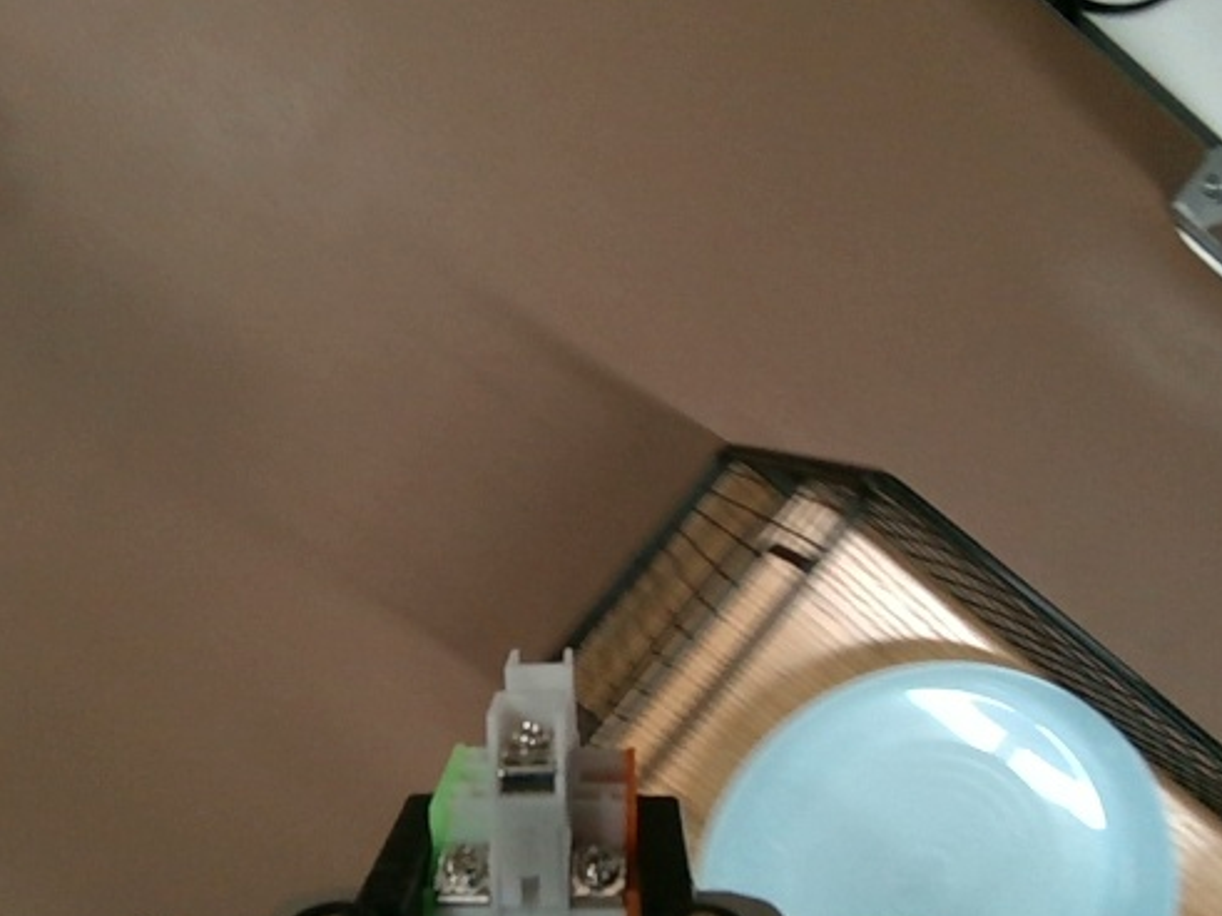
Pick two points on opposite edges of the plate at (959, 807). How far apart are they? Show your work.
Actual span ≈ 17.3 cm
Edges: (751, 757), (1175, 908)
Apparent span = √((1175 - 751)² + (908 - 757)²) = 450 px
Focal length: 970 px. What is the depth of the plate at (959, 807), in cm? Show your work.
Distance from the camera = focal length × actual span / apparent span = 970 × 17.3 / 450 = 37.3 cm
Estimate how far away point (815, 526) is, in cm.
35.7
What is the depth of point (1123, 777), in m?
0.360
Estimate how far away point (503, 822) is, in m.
0.133
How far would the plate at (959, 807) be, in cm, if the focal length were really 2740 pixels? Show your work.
Distance from the camera = focal length × actual span / apparent span = 2740 × 17.3 / 450 = 105.3 cm
